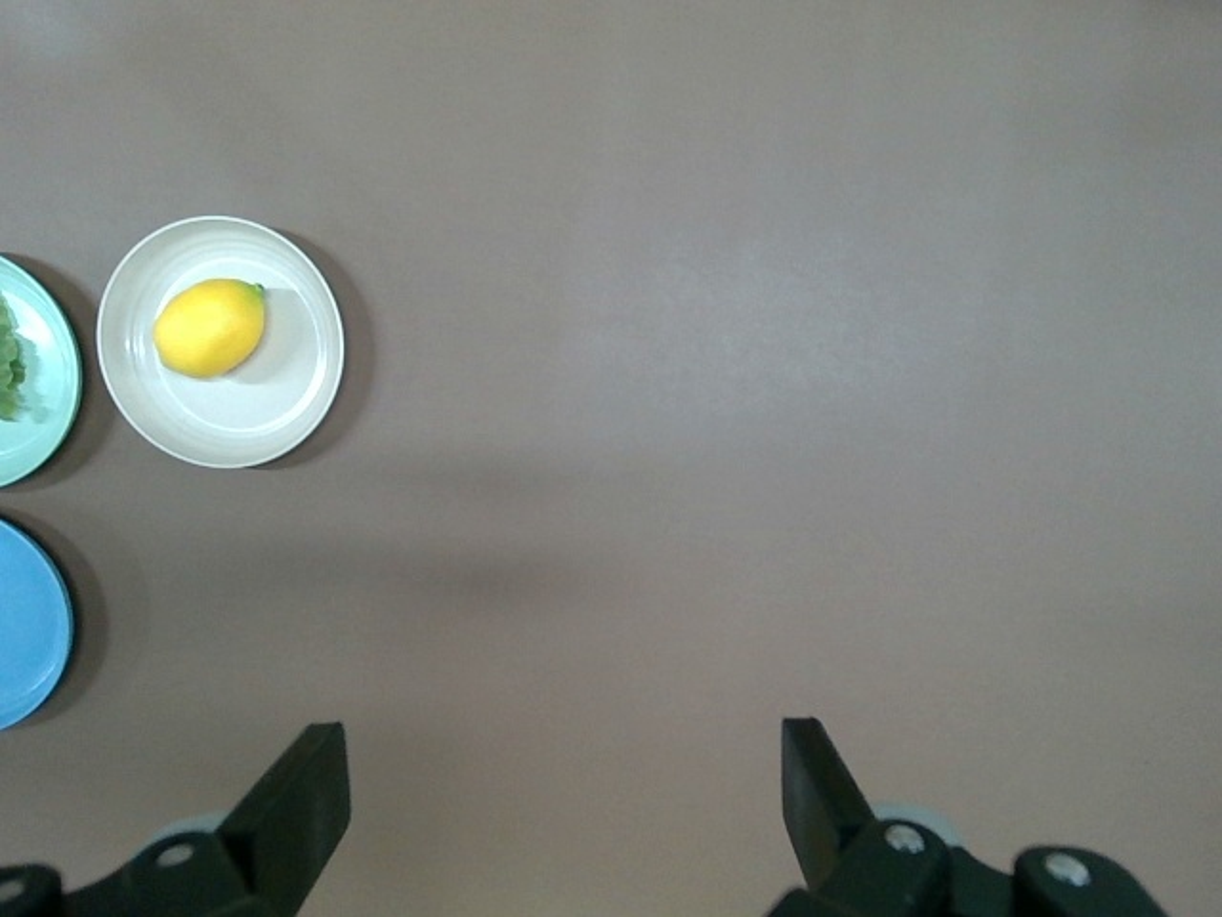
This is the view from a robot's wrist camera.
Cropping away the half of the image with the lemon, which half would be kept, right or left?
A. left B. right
B.

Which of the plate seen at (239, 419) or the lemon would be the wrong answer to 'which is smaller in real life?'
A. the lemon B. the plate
B.

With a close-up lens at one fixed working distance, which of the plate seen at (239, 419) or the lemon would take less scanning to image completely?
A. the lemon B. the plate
A.

